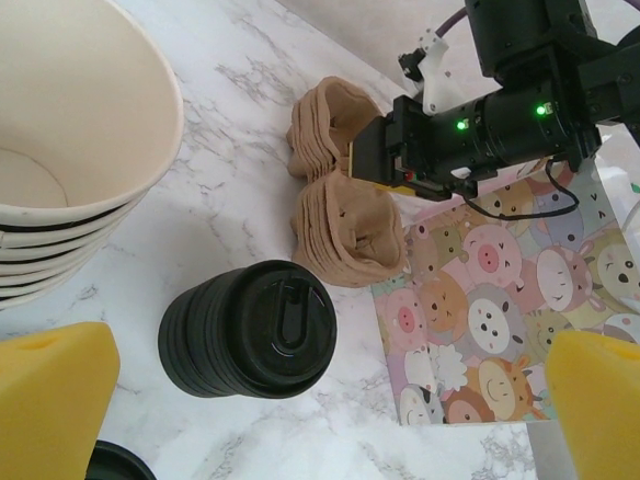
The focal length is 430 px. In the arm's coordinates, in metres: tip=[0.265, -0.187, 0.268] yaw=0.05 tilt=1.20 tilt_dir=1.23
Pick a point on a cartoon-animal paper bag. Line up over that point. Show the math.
Cartoon-animal paper bag: pixel (494, 305)
Going straight down, the gripper lands at: (37, 413)
Offset right in the image ≈ 0.302 m
Offset up in the image ≈ 0.105 m
Image right, in the arm's axes = (cos(yaw), sin(yaw)) = (cos(0.05), sin(0.05)) = (0.999, 0.050)
Image up, in the arm's axes = (-sin(yaw), cos(yaw)) = (-0.050, 0.999)
Move = offset right · image right + offset up · image up = 0.302 · (0.999, 0.050) + 0.105 · (-0.050, 0.999) = (0.296, 0.120) m
Goal = tip + move = (0.265, -0.187) + (0.296, 0.120) = (0.561, -0.067) m
Distance to move = √(0.296² + 0.120²) = 0.319 m
Lined up already (within 0.02 m)? 0.319 ≥ 0.02, so no
